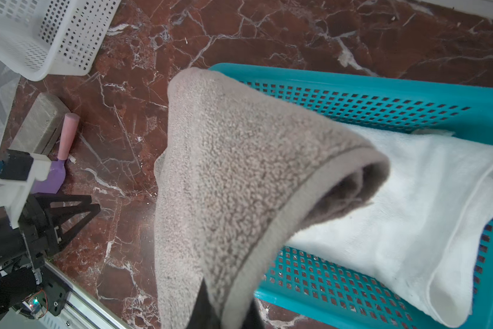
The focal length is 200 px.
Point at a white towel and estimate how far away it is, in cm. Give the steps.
Location: (409, 239)
Opposite edges: (377, 279), (449, 137)
Apparent span = sqrt((449 - 377)^2 + (279 - 137)^2) = 159 px
True span: about 18.3 cm
Distance = focal length * true span / apparent span = 200 * 18.3 / 159 = 23.0 cm
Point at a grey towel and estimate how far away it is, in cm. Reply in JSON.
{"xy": [226, 199], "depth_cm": 8.4}
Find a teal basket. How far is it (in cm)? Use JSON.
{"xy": [306, 284], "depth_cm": 25.8}
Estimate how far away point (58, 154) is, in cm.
44.6
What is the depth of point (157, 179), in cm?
39.3
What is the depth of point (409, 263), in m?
0.23
